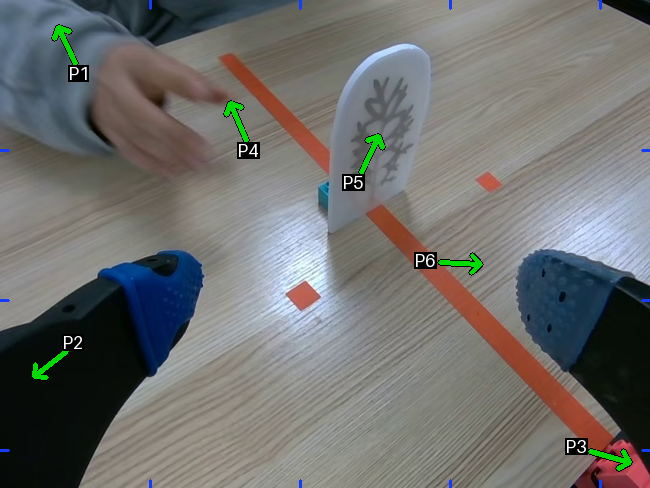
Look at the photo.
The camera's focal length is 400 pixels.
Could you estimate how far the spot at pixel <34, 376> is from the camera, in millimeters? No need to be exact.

Roughly 64 millimetres.

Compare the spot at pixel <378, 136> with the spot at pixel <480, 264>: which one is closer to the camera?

Pretty sure it's the spot at pixel <378, 136>.

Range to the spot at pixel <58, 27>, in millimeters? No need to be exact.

Somewhere near 316 millimetres.

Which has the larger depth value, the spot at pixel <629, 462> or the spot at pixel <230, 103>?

The spot at pixel <230, 103>.

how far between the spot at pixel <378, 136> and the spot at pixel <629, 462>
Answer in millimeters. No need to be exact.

I get 266 millimetres.

